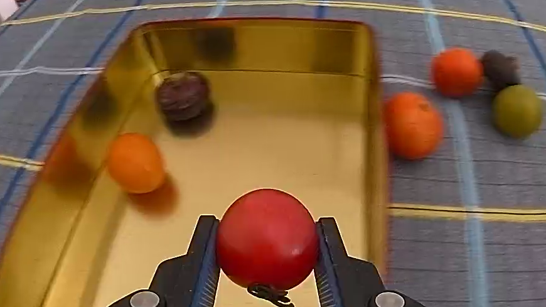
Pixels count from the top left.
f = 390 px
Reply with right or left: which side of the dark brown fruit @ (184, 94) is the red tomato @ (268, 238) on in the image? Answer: right
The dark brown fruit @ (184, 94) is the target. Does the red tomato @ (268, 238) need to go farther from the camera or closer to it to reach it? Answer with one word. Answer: farther
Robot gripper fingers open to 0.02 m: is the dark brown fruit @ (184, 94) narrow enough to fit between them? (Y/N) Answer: N
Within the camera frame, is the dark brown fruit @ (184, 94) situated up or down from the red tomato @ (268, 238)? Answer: up
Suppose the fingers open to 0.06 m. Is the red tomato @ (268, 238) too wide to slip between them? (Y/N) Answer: N
